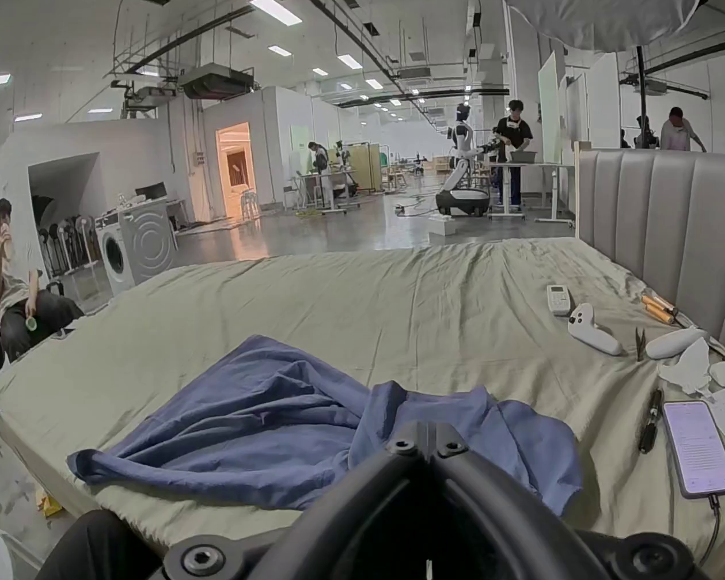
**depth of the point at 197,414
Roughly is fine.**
About 0.5 m

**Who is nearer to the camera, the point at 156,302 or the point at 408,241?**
The point at 156,302

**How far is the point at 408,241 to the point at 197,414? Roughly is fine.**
About 3.2 m

